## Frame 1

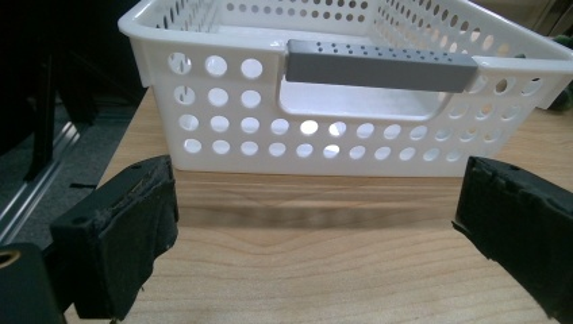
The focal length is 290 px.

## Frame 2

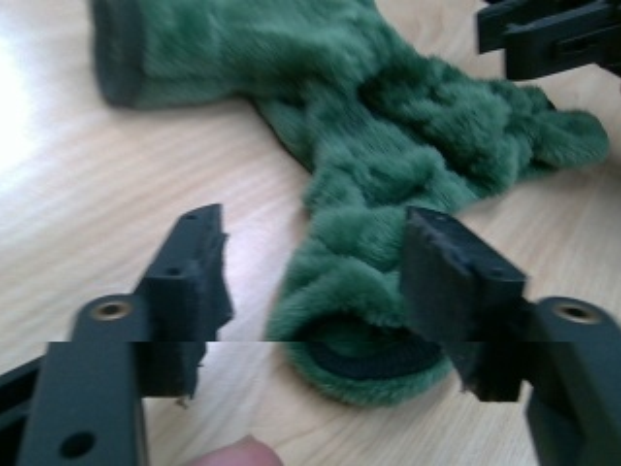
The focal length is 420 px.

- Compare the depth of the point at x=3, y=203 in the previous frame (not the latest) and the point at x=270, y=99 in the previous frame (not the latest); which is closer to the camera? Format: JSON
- {"estimate": "point at x=270, y=99 in the previous frame (not the latest)"}
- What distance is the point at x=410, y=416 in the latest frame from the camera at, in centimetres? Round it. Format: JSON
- {"estimate_cm": 13}
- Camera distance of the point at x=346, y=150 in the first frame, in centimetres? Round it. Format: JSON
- {"estimate_cm": 17}
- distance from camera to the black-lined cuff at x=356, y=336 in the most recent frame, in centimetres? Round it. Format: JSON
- {"estimate_cm": 12}
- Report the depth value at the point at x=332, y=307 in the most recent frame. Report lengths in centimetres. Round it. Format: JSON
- {"estimate_cm": 12}
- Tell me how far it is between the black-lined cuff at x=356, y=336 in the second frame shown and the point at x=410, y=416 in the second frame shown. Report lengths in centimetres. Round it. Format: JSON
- {"estimate_cm": 3}
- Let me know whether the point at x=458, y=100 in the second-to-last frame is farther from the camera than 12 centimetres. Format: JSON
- {"estimate": true}
